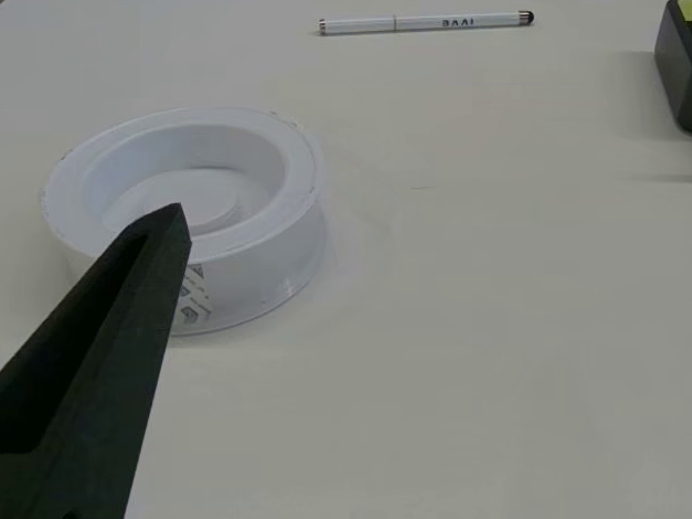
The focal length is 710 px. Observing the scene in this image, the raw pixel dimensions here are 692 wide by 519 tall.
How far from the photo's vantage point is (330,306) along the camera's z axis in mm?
271

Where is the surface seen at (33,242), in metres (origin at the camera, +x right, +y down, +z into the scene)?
(-0.128, -0.007, 0.305)

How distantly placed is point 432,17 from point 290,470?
12.92 inches

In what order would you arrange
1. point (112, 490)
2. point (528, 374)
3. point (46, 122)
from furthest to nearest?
point (46, 122), point (528, 374), point (112, 490)

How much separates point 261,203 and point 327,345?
64mm

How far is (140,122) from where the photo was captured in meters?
0.306

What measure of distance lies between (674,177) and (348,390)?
0.644 ft

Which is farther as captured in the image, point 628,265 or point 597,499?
point 628,265

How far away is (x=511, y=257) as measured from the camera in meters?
0.288

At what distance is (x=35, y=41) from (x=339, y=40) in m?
0.183

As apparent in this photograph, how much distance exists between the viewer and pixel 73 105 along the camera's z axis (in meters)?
0.388

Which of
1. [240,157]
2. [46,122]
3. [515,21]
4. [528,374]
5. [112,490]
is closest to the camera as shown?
[112,490]

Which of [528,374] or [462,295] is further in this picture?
[462,295]

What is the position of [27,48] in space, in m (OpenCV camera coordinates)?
(-0.189, -0.126, 0.442)

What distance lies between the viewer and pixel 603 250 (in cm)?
28.9

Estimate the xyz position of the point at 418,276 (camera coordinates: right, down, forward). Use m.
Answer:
(0.029, 0.007, 0.281)

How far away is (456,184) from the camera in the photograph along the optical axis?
1.070ft

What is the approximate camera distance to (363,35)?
0.447 metres

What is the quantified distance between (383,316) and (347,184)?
85 mm

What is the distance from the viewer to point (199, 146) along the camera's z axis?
0.308 meters

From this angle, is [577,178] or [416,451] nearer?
[416,451]

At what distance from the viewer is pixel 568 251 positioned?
28.9 cm

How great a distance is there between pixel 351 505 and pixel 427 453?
2.9 cm
